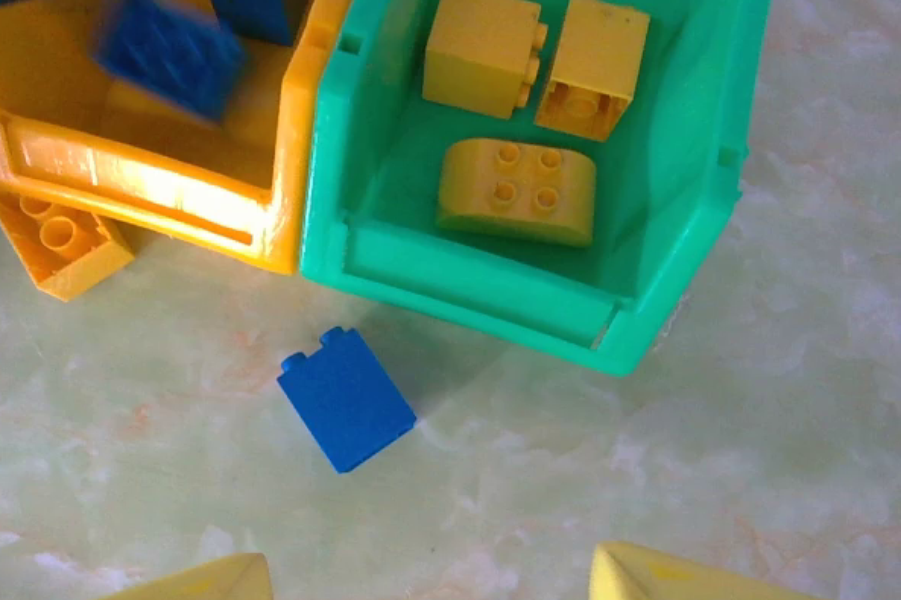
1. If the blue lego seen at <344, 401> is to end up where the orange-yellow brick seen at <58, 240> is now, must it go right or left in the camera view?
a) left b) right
a
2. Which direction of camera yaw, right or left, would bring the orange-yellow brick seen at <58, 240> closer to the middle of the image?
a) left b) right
a
